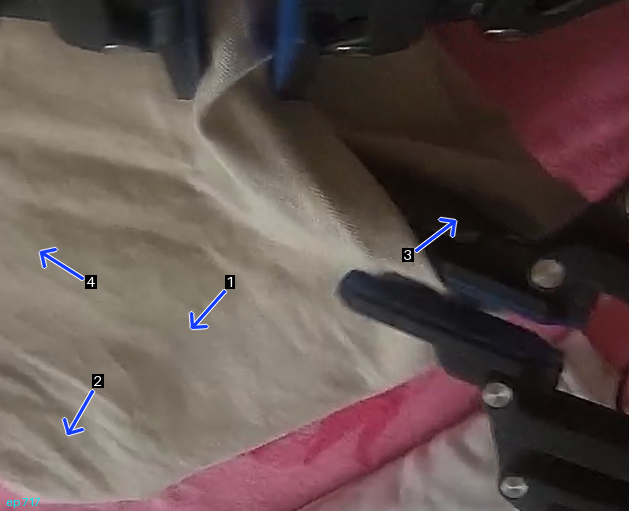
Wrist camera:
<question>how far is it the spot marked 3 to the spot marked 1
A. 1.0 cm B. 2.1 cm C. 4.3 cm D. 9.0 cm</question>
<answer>D.</answer>
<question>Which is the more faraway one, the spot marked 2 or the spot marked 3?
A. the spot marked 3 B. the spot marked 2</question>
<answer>B.</answer>
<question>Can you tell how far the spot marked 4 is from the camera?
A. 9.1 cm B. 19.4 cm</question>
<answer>B.</answer>
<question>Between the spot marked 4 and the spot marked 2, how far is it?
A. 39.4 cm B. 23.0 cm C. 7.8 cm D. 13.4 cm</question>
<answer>C.</answer>
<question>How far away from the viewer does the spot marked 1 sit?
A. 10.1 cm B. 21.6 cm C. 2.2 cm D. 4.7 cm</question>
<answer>B.</answer>
